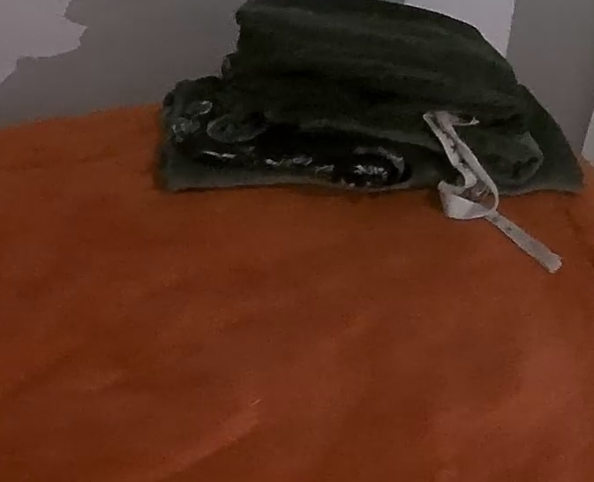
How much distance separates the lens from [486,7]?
90.4 centimetres

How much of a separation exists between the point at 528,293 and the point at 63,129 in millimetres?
656

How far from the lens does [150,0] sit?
864 mm

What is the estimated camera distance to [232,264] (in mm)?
539

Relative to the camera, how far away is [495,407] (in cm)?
43.4

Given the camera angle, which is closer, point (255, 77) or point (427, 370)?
point (427, 370)

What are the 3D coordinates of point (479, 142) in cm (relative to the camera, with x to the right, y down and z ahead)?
(21.9, -12.4, 61.5)

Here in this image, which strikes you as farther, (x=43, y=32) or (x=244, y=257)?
(x=43, y=32)

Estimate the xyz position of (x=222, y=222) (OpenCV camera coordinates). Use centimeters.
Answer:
(-7.9, -2.1, 58.7)

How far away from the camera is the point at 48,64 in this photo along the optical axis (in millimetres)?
909

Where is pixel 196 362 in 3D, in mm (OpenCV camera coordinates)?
(-86, 104, 451)

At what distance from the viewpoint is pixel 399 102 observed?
0.603m

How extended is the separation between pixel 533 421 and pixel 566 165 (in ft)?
1.201

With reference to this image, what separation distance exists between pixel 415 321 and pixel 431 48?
34.4cm

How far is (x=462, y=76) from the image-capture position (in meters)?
0.606

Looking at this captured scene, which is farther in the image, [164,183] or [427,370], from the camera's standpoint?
[164,183]

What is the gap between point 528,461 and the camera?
400 millimetres

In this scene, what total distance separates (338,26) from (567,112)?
655 mm

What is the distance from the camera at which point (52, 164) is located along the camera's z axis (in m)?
0.679

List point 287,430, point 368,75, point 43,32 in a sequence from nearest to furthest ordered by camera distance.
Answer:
1. point 287,430
2. point 368,75
3. point 43,32

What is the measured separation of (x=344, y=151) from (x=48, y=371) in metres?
0.386

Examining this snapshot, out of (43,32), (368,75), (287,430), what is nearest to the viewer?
(287,430)

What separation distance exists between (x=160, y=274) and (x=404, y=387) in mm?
259
